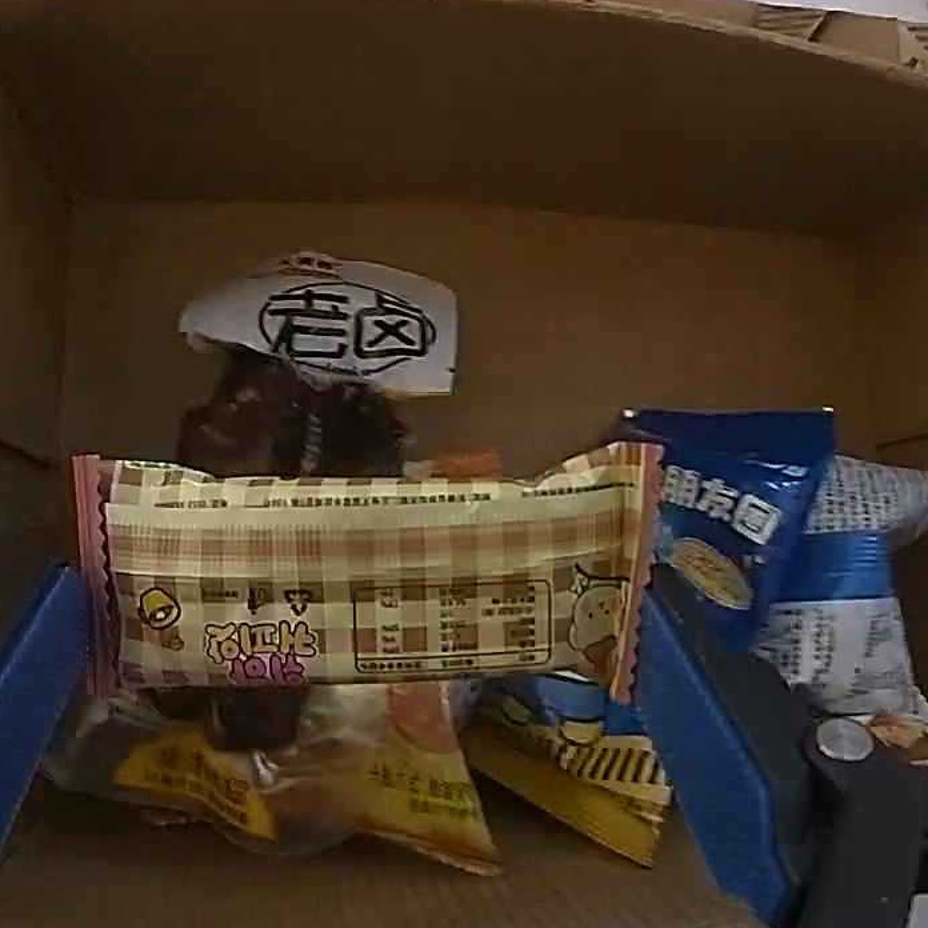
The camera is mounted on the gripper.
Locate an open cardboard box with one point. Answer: (476,115)
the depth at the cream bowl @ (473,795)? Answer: I can't find the cream bowl in this picture.
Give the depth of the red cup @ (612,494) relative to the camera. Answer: The camera can't see the red cup from here.
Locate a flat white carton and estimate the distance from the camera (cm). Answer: No flat white carton in view, so I can't say.
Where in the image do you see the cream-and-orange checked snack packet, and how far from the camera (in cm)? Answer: (371,582), 11.2 cm
